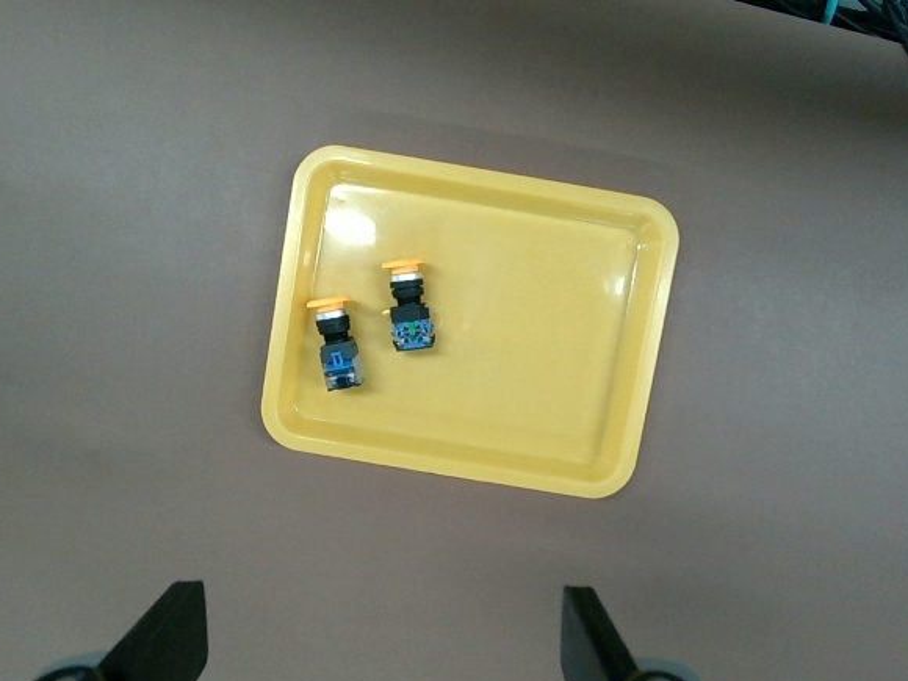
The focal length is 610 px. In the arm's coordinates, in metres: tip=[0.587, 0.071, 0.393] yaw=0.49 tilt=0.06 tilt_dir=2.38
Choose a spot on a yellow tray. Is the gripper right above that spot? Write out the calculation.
Yellow tray: pixel (545, 273)
Spot straight below the gripper: (422, 418)
Gap right in the picture: about 0.113 m
Gap up in the picture: about 0.130 m
Picture right, in the arm's axes = (cos(yaw), sin(yaw)) = (cos(0.49), sin(0.49)) = (0.882, 0.471)
Picture up, in the arm's axes = (-sin(yaw), cos(yaw)) = (-0.471, 0.882)
Move = gap right * picture right + gap up * picture up = 0.113 * (0.882, 0.471) + 0.130 * (-0.471, 0.882) = (0.038, 0.168) m
Goal = tip + move = (0.587, 0.071) + (0.038, 0.168) = (0.625, 0.239) m
Length of the move = sqrt(0.038^2 + 0.168^2) = 0.172 m
Lined up (within 0.02 m)? 0.172 >= 0.02, so no
